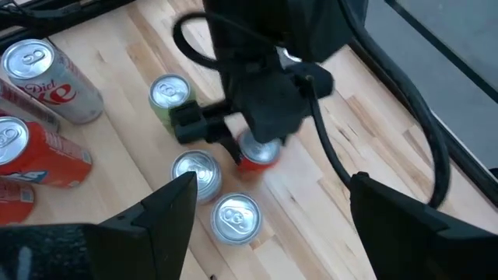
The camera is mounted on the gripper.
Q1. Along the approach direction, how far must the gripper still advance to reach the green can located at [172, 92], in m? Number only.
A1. 0.248

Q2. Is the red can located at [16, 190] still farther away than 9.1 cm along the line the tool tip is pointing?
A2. yes

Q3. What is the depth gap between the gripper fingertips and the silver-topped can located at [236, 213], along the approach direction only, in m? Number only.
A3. 0.153

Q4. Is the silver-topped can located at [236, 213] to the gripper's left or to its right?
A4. left

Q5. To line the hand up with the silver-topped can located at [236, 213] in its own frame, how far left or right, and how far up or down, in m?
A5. left 0.031, down 0.130

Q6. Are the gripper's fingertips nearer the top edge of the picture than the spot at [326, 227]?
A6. yes

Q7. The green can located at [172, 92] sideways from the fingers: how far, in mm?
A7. left 121

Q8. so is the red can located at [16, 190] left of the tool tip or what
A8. yes

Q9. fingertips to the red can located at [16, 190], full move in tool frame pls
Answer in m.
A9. left 0.320, down 0.119, forward 0.183

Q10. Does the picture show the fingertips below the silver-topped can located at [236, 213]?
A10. no

